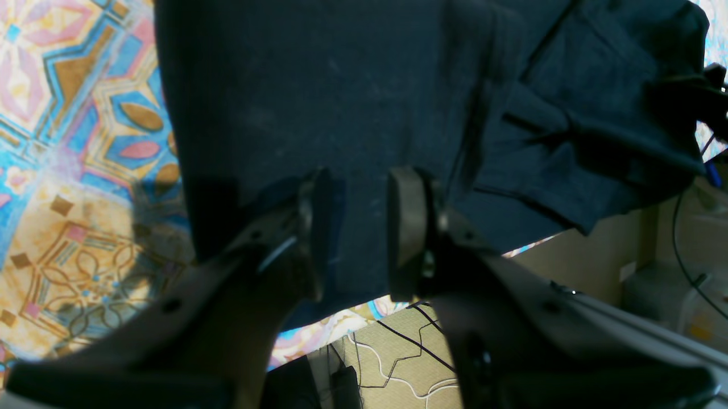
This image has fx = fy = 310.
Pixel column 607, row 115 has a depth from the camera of 267 millimeters.
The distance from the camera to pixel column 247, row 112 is 147 millimeters.
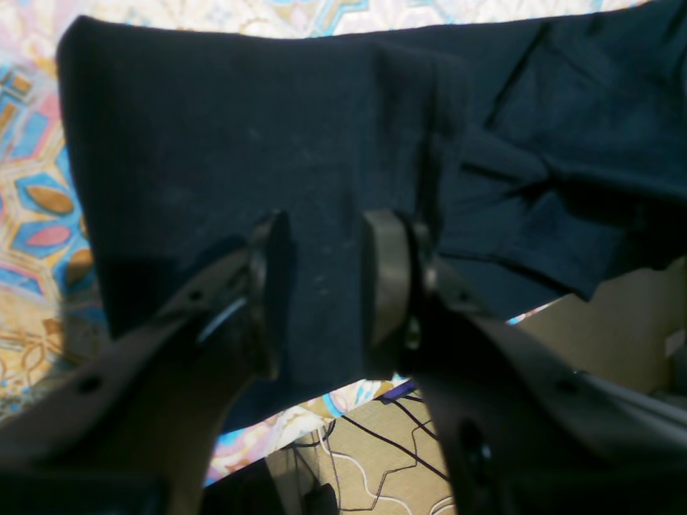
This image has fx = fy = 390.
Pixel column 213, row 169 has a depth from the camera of 184 millimeters.
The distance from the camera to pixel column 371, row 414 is 1158 millimeters.
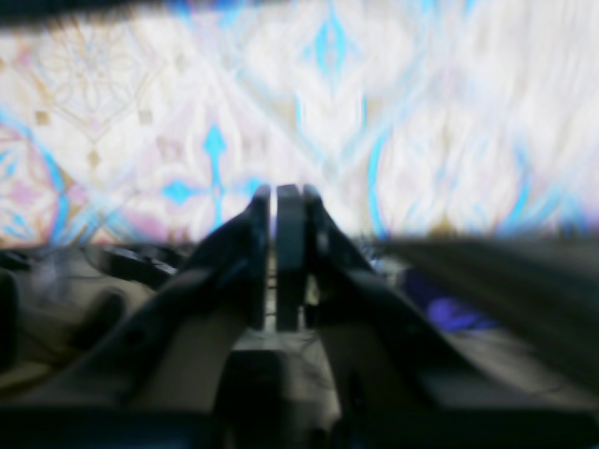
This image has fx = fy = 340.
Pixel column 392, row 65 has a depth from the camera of 168 millimeters.
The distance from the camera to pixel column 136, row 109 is 166 millimeters.
